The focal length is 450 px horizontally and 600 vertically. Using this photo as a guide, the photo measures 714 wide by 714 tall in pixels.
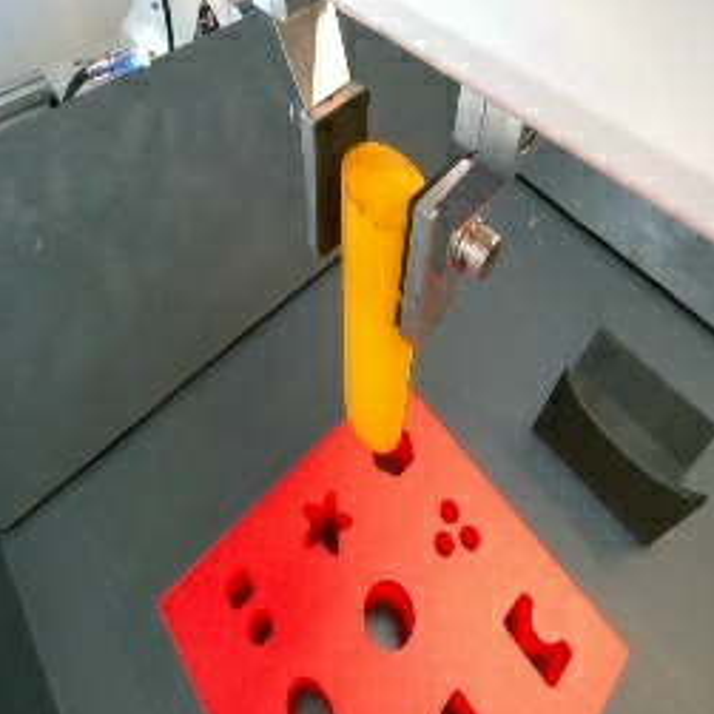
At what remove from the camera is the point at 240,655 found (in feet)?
0.95

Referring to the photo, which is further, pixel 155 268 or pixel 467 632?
pixel 155 268

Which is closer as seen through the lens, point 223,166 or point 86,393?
point 86,393

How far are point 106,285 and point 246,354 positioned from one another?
135 millimetres

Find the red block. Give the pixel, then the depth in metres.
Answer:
[305,578], 0.312 metres

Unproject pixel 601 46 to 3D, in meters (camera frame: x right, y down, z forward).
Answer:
(0.035, -0.034, 0.065)

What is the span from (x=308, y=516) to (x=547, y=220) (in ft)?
1.40

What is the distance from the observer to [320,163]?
0.14m

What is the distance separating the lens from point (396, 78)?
0.52 meters

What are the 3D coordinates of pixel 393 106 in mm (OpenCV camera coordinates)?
(43, -220, 522)

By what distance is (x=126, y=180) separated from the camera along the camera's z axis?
0.39m

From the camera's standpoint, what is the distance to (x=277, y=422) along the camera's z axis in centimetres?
42.1

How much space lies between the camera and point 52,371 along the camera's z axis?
14.47 inches

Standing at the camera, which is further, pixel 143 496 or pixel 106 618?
pixel 143 496

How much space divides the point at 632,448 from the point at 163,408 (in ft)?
1.48

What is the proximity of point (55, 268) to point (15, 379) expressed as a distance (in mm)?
75

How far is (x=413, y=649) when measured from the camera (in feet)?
0.97

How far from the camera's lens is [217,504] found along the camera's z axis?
38.3 cm
